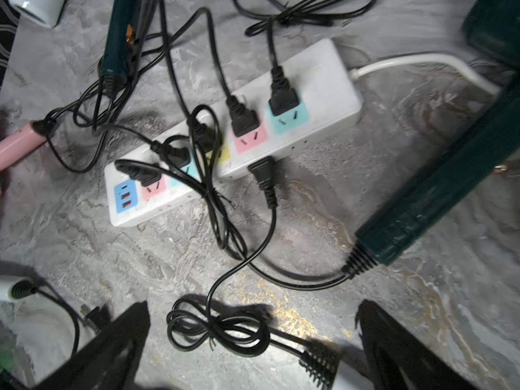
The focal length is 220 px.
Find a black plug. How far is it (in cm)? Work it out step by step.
Pixel: (244, 119)
Edges: (234, 95), (248, 132)
Apparent size = sqrt((248 - 234)**2 + (132 - 95)**2) = 40 px
True size ~ 3.7 cm
Depth = focal length * true size / apparent size = 220 * 3.7 / 40 = 20.4 cm
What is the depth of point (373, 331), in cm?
8.6
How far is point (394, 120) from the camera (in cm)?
20.3
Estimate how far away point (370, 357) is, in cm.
8.6
